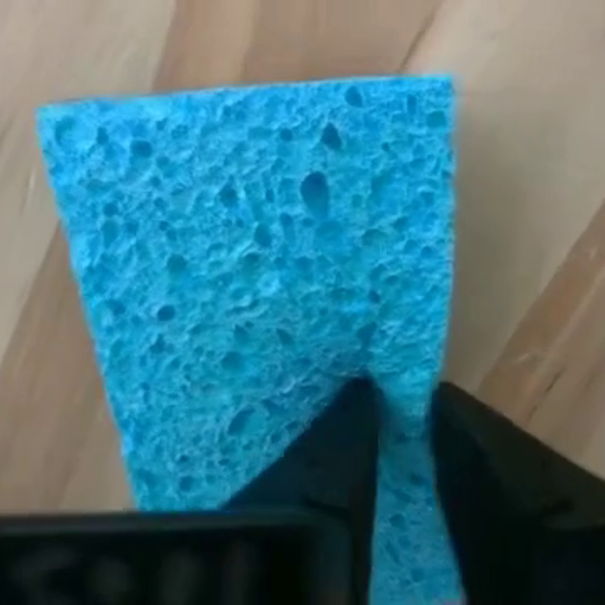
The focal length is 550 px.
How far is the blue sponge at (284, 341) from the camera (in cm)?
8.6
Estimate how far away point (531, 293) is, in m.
0.10
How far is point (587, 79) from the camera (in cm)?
9.1
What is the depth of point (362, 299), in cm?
8.6
